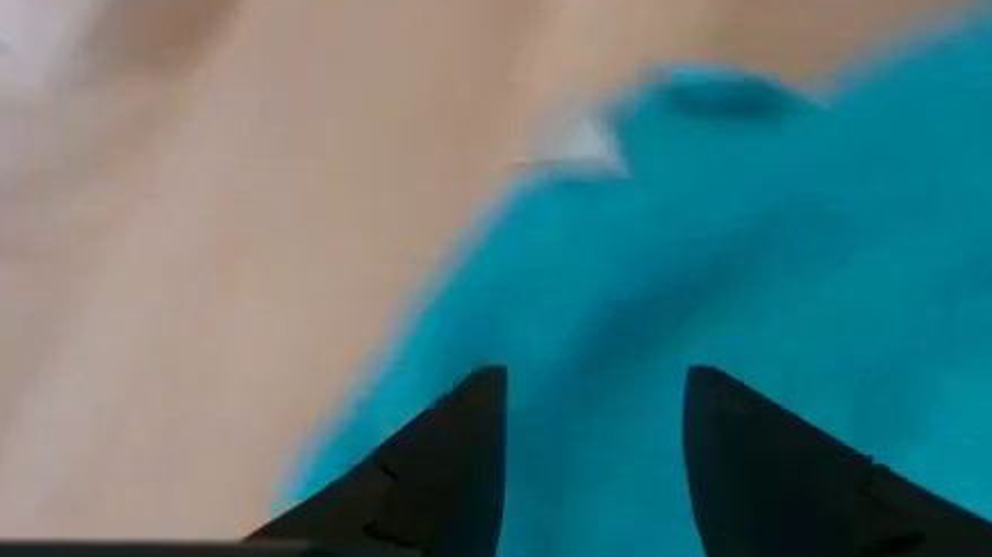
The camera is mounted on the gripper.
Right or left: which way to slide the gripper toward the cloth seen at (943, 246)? right
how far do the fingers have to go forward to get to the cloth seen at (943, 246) Roughly 2.5 in.
